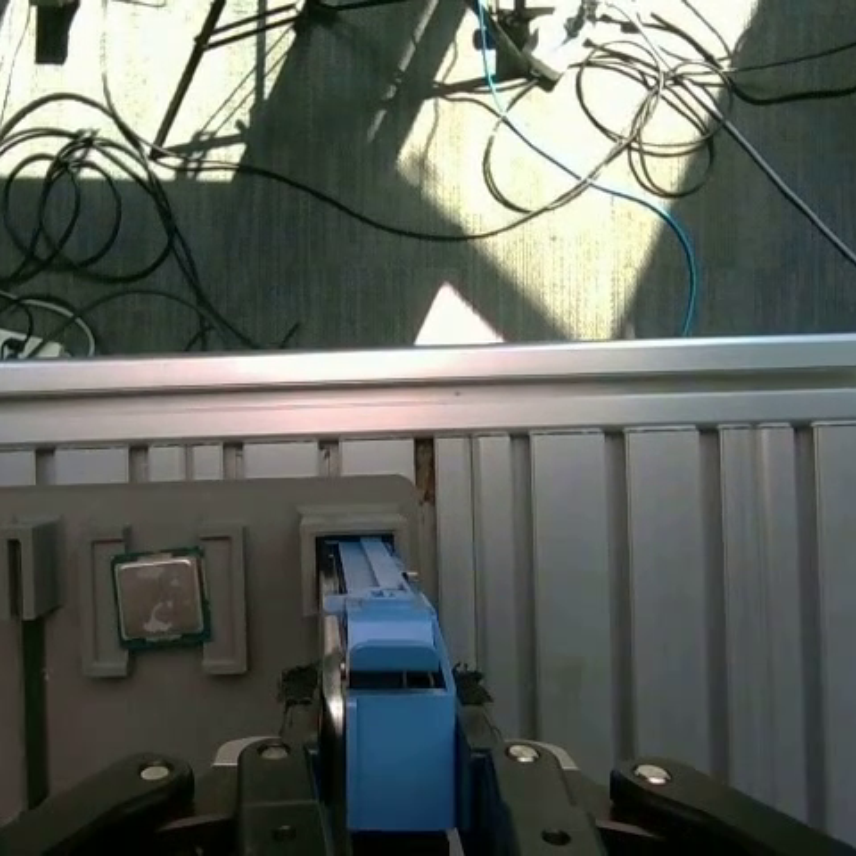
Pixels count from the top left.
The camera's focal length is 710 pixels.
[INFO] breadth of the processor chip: 3.5 cm
